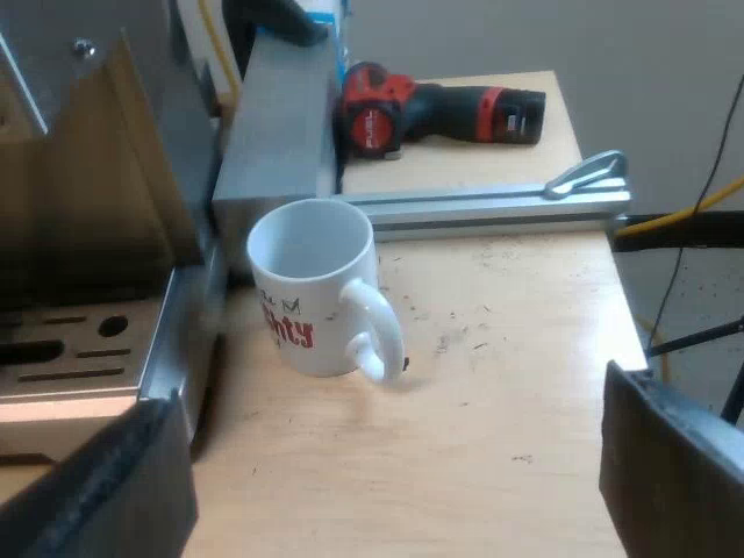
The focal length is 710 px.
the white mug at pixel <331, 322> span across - 0.08m.
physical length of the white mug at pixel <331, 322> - 0.12m.
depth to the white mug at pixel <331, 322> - 0.45m.
